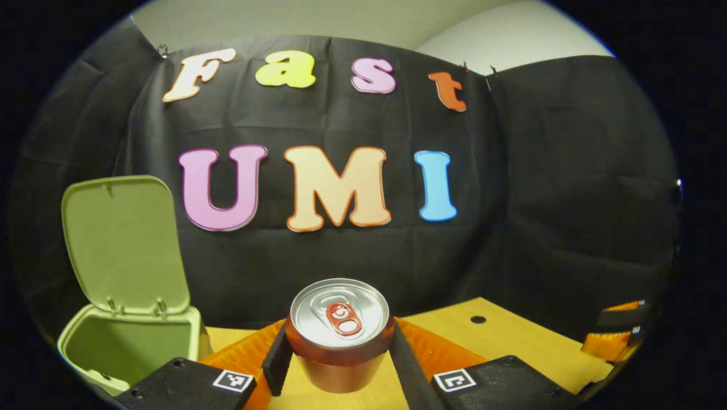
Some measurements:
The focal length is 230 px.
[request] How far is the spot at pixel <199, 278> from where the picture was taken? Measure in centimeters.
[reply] approximately 54.3 centimeters
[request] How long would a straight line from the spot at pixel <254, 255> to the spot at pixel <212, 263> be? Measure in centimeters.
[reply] approximately 14.6 centimeters
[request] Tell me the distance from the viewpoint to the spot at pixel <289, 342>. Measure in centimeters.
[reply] approximately 10.6 centimeters
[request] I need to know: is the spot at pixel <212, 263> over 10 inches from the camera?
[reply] yep
